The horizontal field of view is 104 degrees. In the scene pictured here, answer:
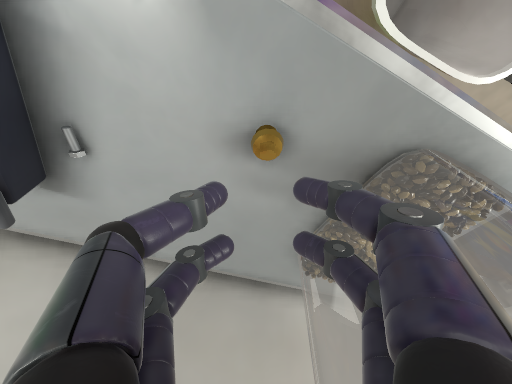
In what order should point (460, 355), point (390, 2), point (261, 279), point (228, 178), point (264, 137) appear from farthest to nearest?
point (390, 2) > point (261, 279) > point (228, 178) > point (264, 137) > point (460, 355)

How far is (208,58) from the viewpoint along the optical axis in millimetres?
162

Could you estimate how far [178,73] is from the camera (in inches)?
6.64

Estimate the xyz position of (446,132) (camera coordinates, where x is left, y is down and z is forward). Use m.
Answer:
(-0.194, -0.061, 0.204)

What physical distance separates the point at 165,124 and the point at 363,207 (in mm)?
189

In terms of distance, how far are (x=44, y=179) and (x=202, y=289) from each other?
282 mm

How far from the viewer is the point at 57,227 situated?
0.302 m

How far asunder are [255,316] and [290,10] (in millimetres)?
435

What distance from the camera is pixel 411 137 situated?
0.208 meters

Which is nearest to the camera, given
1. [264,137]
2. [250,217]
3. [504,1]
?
[264,137]

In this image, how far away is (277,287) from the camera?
0.441m

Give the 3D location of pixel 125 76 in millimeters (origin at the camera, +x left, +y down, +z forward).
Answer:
(111, -98, 170)

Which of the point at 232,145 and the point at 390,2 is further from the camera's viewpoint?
the point at 390,2

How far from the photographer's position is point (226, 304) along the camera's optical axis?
0.373 metres

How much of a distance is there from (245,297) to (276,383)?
13.5 cm

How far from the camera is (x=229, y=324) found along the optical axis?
0.352 meters

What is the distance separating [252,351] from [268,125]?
36.3 centimetres

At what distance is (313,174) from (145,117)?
0.616 ft

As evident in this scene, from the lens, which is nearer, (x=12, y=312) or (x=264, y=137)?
(x=264, y=137)

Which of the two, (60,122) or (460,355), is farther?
(60,122)

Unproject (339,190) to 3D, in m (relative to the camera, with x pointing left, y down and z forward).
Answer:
(-0.047, -0.001, 0.112)

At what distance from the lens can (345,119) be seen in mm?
195

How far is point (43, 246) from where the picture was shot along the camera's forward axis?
12.57 inches
